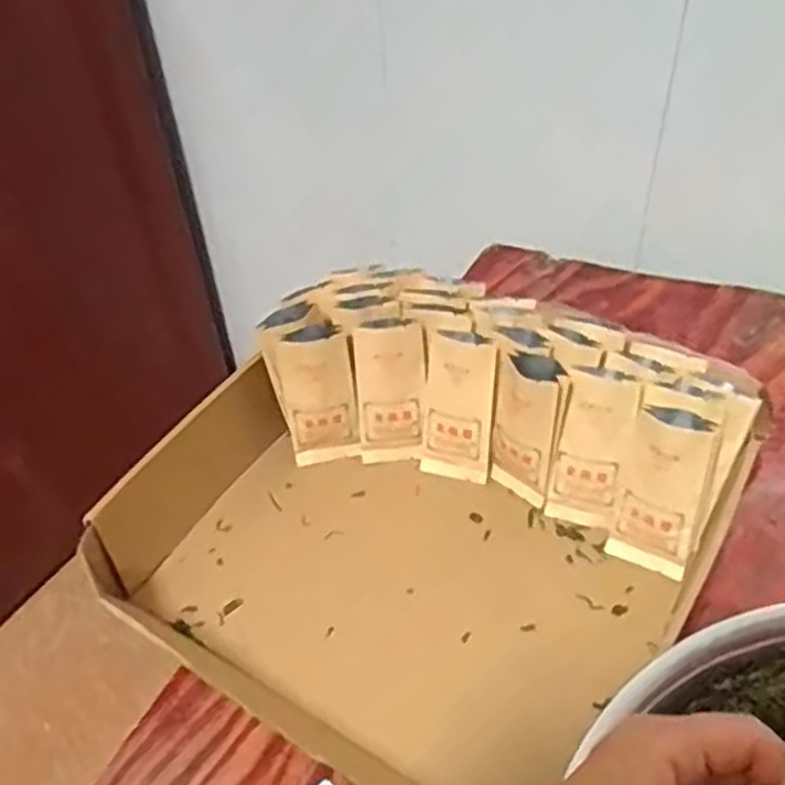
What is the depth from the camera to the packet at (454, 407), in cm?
57.9
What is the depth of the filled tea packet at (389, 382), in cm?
59.0
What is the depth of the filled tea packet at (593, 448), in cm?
54.2
